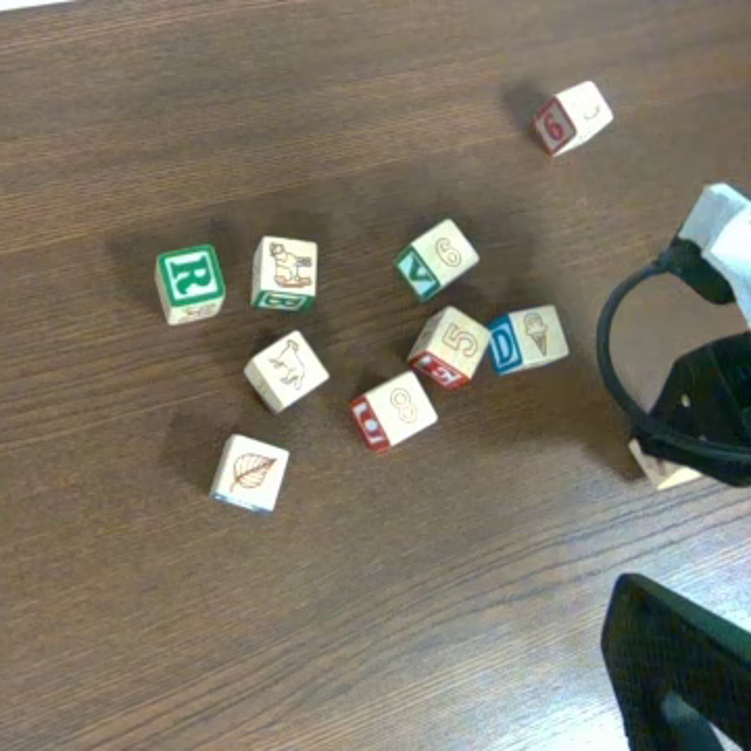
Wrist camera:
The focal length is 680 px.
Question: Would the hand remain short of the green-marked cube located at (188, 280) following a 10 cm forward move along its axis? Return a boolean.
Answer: true

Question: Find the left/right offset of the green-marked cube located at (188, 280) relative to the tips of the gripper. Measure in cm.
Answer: left 4.5 cm

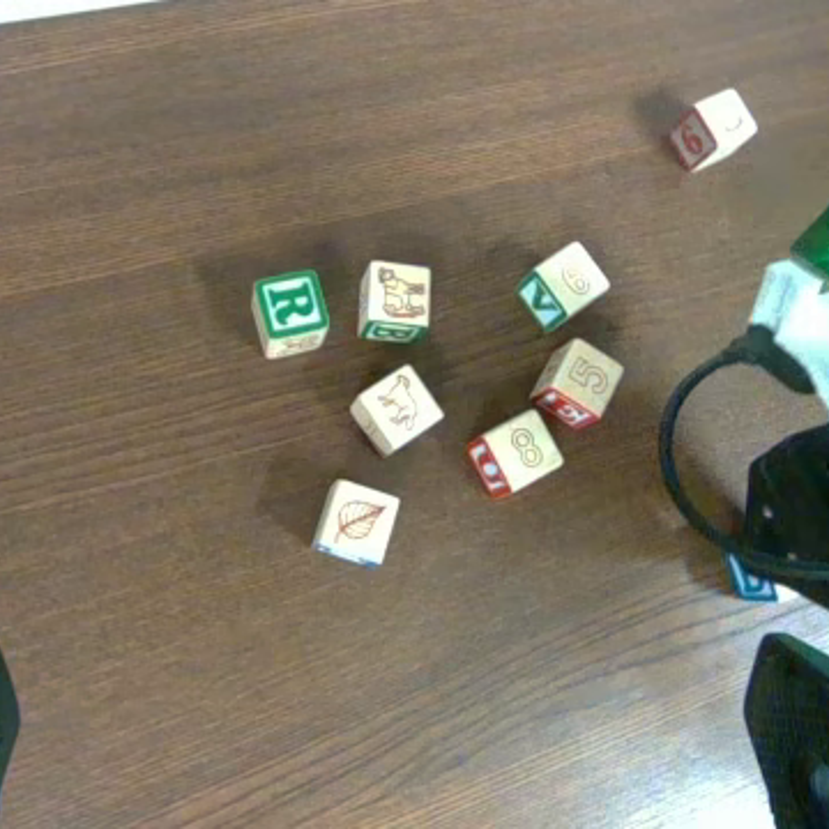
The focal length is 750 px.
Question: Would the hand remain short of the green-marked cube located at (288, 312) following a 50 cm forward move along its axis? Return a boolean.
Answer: false

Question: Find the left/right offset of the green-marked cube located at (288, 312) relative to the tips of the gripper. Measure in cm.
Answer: left 4.5 cm

